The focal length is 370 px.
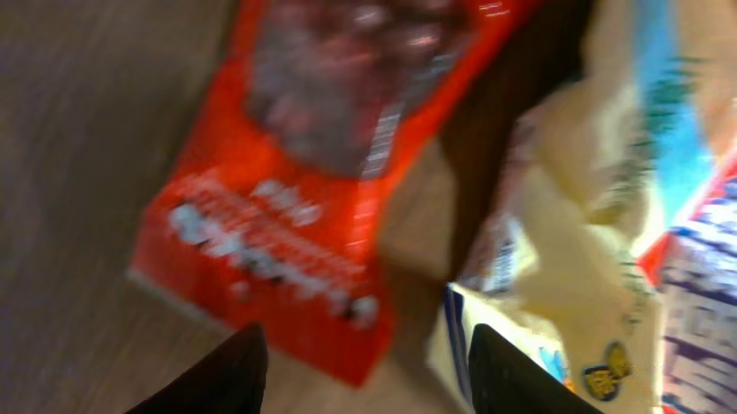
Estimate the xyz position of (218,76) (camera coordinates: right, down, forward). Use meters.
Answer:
(-0.066, -0.058, 0.166)

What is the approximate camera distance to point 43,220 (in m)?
0.184

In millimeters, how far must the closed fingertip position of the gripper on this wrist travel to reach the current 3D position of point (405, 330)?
73

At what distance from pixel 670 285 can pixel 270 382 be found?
0.173 m

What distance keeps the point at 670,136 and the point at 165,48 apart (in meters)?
0.209

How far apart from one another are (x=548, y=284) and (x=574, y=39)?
0.102 metres

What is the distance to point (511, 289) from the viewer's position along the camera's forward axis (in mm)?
146

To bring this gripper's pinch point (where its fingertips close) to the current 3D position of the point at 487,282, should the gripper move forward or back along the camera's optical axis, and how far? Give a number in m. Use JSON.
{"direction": "forward", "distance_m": 0.054}

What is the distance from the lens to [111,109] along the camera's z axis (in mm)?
179

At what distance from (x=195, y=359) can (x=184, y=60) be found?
0.141 meters

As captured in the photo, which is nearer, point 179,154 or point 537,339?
point 537,339

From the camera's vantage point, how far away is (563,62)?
0.155 meters

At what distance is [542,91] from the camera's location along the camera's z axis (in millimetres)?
156

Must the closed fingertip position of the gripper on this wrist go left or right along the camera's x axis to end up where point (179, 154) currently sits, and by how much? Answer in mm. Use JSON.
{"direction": "left", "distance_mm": 86}

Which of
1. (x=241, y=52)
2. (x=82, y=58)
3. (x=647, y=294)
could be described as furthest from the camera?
(x=82, y=58)

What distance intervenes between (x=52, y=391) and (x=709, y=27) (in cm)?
30.8

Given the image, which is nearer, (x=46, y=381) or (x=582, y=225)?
(x=582, y=225)

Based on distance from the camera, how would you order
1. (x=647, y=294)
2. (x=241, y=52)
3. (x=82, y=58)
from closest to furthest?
(x=647, y=294) → (x=241, y=52) → (x=82, y=58)

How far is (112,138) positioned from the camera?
179mm

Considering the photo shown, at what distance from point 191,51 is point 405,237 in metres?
0.132

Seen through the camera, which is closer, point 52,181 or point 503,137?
point 503,137

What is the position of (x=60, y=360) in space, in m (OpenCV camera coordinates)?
(-0.151, 0.077, 0.183)

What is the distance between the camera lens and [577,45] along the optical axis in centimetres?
15.4

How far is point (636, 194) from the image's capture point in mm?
128

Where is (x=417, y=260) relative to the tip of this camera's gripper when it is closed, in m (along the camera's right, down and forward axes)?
(0.023, -0.011, 0.067)

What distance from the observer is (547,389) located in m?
0.062

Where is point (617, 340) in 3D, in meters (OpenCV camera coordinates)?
(0.089, 0.048, 0.131)
